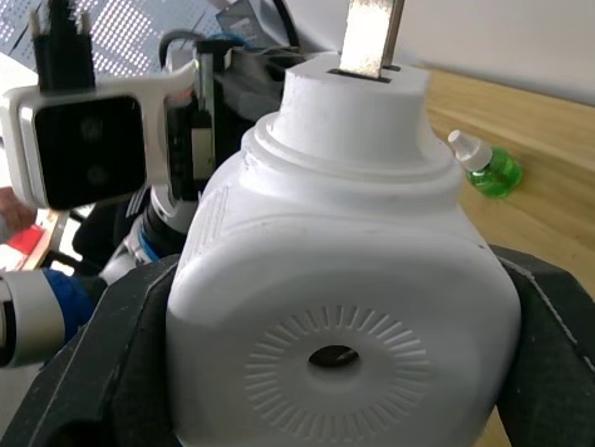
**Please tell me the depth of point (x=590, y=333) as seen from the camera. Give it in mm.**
67mm

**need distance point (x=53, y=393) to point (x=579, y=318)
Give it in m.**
0.071m

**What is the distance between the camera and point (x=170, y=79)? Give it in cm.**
18.4cm

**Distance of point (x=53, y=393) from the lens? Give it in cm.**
6.1cm

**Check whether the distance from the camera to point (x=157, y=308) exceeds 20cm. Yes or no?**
No

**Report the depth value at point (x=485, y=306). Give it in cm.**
7.3cm

